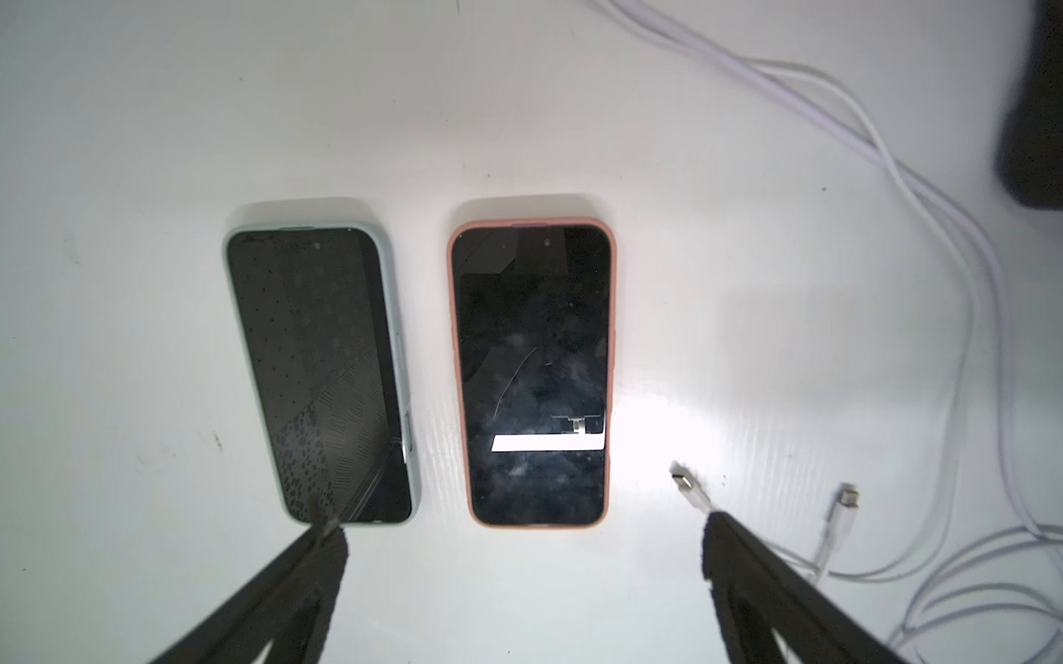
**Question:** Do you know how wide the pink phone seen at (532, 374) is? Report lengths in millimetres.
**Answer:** 71 millimetres

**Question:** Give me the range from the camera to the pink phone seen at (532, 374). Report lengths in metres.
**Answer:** 0.171 metres

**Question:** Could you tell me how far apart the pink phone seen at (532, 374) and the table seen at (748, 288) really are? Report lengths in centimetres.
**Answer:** 9.8 centimetres

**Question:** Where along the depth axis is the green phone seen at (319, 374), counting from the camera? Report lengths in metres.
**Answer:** 0.179 metres

